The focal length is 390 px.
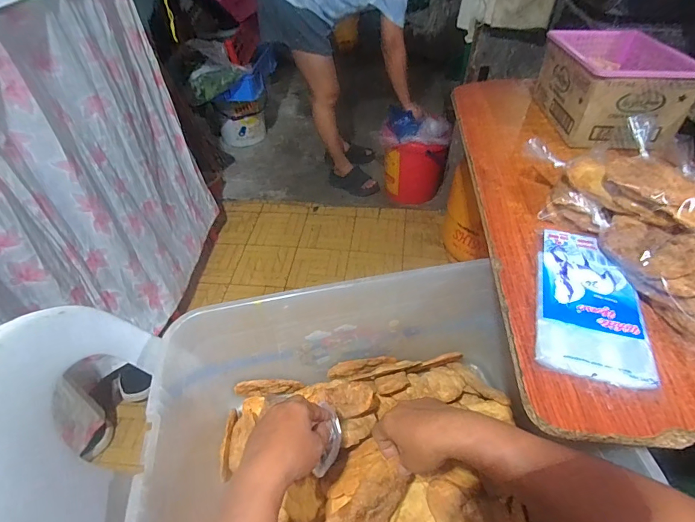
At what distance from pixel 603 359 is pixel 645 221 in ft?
0.677

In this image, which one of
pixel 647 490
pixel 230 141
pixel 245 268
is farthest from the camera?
pixel 230 141

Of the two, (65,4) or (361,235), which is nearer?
(65,4)

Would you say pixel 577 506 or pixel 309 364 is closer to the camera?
pixel 577 506

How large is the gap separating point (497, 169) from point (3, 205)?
86.6cm

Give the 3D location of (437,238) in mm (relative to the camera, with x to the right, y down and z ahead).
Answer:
(352, -88, 1533)

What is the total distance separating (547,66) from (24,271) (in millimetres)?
1103

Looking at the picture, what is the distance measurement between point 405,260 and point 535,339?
106.0 centimetres

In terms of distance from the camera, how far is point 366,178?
1.771 meters

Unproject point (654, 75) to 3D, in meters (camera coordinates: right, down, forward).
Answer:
(0.451, -0.272, 0.576)

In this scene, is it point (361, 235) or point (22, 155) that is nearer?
point (22, 155)

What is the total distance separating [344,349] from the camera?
0.611 metres

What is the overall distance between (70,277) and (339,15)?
46.70 inches

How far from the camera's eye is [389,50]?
4.560 ft

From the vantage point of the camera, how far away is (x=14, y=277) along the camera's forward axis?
0.772m

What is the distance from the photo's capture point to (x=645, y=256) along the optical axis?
0.414 meters

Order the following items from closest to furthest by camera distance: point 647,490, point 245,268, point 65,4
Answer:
point 647,490, point 65,4, point 245,268

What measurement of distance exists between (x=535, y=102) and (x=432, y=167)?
2.627 feet

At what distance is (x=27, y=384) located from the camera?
359 mm

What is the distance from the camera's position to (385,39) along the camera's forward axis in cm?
137.4

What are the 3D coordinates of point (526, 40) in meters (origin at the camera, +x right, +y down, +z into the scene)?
(0.549, -0.679, 1.206)

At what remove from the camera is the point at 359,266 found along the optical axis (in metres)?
1.448

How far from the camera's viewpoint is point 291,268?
56.44 inches
